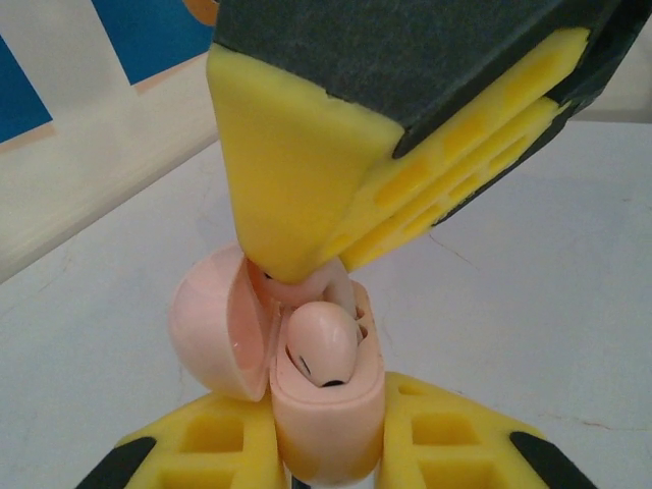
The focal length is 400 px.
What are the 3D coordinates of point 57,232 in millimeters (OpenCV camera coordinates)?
(-363, -15, 536)

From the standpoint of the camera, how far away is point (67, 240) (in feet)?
1.693

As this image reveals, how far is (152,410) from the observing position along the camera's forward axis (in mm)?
295

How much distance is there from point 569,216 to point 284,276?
390 millimetres

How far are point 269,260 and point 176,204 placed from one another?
1.669 ft

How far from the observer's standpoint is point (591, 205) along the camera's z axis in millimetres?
387

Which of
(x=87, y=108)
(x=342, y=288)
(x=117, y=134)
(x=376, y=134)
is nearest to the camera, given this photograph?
(x=376, y=134)

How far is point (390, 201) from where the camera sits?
62 millimetres

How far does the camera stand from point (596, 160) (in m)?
0.444

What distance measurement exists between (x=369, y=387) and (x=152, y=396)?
295 mm

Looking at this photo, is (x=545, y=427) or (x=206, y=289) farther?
(x=545, y=427)

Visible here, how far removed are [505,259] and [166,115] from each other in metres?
0.557

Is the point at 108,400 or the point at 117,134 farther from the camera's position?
the point at 117,134

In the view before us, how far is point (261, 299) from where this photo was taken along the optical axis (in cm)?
7.8

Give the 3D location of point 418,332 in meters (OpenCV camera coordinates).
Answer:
(0.070, 0.068, 0.307)

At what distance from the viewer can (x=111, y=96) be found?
56.7cm

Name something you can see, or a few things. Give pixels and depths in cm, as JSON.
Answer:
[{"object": "pink charging case", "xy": [327, 414], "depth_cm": 6.0}, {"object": "pink earbud", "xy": [324, 346], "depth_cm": 6.4}]

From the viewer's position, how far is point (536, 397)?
251 mm
